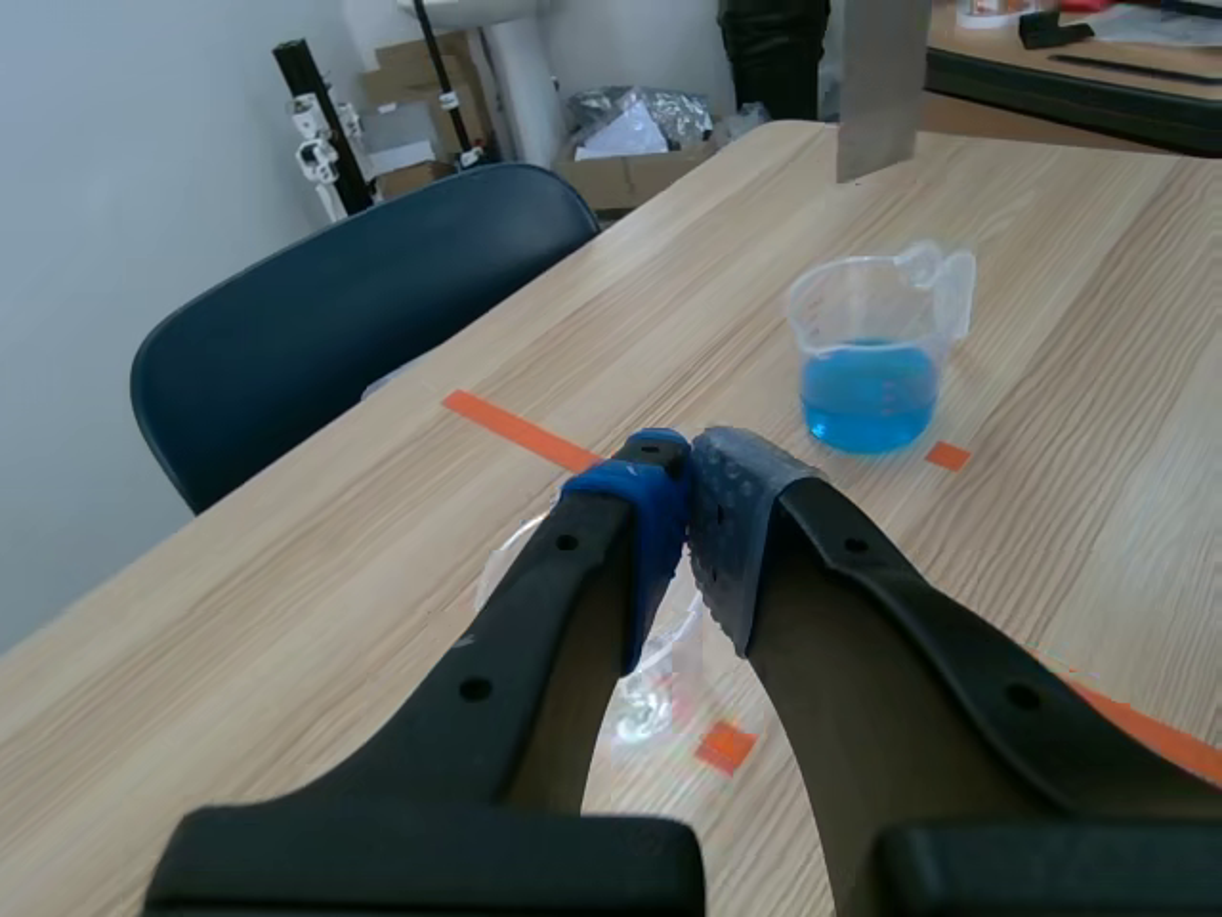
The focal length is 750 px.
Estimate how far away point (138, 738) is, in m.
0.397
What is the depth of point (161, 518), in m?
1.547
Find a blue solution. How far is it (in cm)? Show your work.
Pixel: (871, 390)
Edge pixels: (802, 396), (936, 396)
Apparent span = 936 - 802 = 134 px
Physical span ≈ 7.3 cm
Distance from the camera = focal length · physical span / apparent span = 750 · 7.3 / 134 = 40.9 cm
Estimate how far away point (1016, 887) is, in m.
0.043
